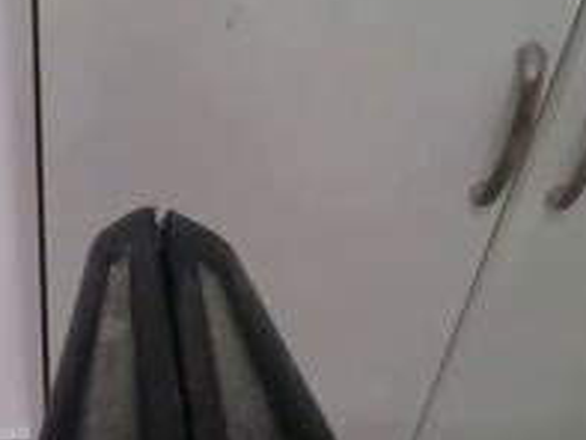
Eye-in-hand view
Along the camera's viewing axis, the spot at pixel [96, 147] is 47 centimeters out.
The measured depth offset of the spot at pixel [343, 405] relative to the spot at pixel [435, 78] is 17 centimeters.
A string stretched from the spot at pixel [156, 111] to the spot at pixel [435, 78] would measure 14 centimeters.
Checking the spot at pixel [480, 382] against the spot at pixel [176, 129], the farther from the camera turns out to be the spot at pixel [480, 382].
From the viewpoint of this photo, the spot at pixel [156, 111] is 47 centimeters away.
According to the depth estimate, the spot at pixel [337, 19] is 47 centimeters from the camera.
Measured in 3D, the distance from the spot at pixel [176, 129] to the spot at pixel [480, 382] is 33 centimeters.
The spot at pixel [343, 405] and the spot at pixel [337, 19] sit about 31 centimeters from each other.
